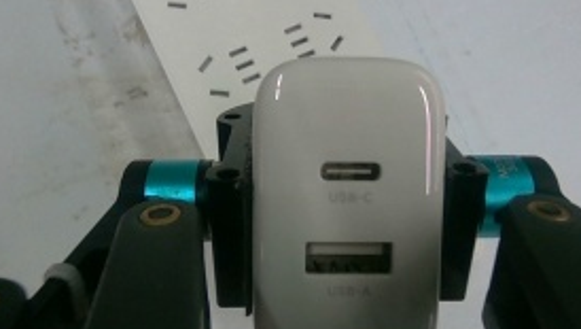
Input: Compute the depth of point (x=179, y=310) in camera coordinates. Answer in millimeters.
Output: It's roughly 57 mm from the lens.
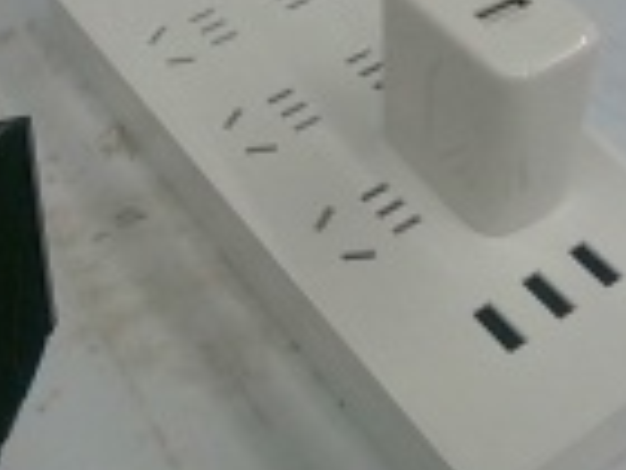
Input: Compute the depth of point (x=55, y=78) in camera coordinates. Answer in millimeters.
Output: It's roughly 310 mm from the lens.
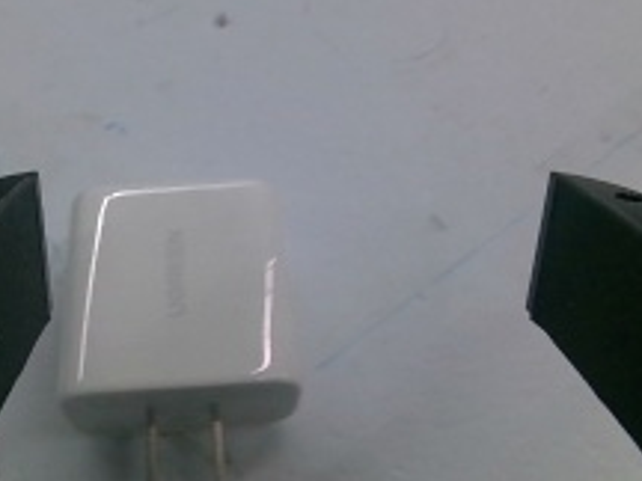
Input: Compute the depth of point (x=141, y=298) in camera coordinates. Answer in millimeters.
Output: It's roughly 127 mm from the lens.
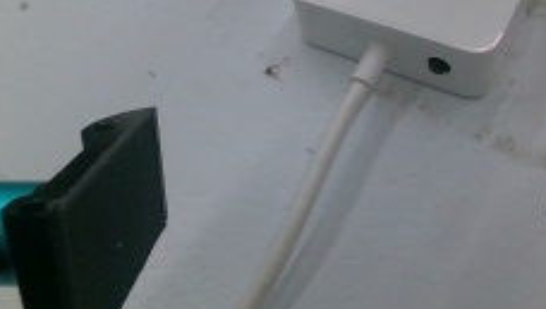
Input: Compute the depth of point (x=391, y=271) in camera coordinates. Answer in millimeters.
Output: It's roughly 178 mm from the lens.
